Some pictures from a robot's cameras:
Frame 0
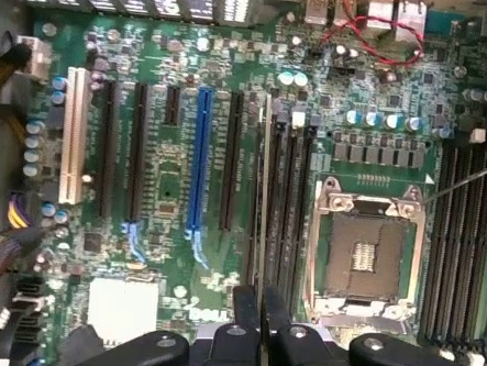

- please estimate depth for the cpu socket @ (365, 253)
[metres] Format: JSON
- {"value_m": 0.294}
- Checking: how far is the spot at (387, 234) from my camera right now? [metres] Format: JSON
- {"value_m": 0.294}
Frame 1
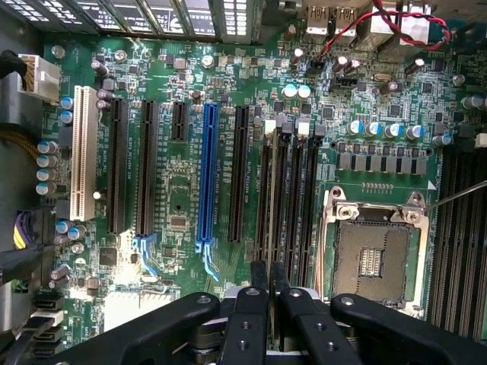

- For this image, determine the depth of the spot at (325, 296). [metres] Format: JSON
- {"value_m": 0.207}
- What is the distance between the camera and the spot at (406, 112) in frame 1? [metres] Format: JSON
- {"value_m": 0.201}
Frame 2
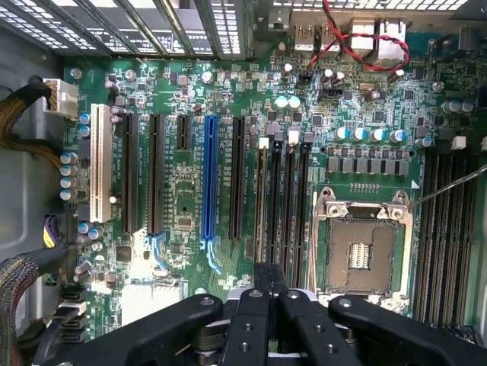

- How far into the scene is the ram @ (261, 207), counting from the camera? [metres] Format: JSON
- {"value_m": 0.224}
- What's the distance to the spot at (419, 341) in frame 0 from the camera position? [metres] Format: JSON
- {"value_m": 0.298}
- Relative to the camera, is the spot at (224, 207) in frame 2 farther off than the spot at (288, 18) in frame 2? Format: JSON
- {"value": true}
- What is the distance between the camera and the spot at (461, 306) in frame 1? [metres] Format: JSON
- {"value_m": 0.207}
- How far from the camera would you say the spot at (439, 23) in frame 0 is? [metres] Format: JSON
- {"value_m": 0.277}
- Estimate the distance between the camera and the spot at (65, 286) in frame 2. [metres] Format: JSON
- {"value_m": 0.232}
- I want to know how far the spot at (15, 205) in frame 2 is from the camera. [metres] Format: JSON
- {"value_m": 0.193}
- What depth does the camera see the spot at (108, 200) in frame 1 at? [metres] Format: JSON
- {"value_m": 0.191}
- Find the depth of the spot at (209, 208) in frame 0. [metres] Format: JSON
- {"value_m": 0.285}
